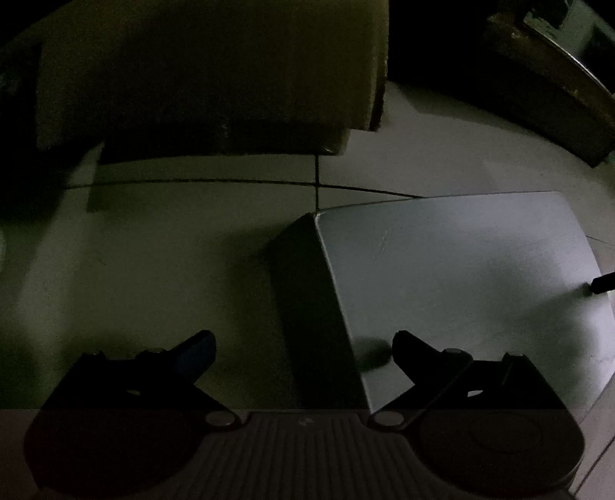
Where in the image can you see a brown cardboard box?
[207,69]

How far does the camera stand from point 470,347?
0.15m

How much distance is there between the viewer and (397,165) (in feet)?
0.84

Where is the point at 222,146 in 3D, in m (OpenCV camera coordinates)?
(-0.078, -0.115, 0.239)

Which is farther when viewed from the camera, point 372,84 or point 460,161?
point 460,161

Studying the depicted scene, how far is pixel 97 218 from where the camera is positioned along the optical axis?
21.2 cm

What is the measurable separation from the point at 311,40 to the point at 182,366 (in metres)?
0.16

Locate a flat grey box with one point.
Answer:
(454, 276)

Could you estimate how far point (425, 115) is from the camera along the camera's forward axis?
0.29 m

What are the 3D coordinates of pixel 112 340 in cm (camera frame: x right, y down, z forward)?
(-15.1, 5.5, 17.7)

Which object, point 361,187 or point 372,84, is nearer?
point 372,84

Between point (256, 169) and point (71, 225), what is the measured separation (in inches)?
7.82

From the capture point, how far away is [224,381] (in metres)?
0.18

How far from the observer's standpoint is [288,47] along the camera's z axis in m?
0.11

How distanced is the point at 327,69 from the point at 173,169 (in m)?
0.18

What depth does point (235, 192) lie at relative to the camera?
0.23 metres

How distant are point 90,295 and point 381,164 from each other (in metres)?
0.29

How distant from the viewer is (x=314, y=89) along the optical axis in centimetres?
12.4
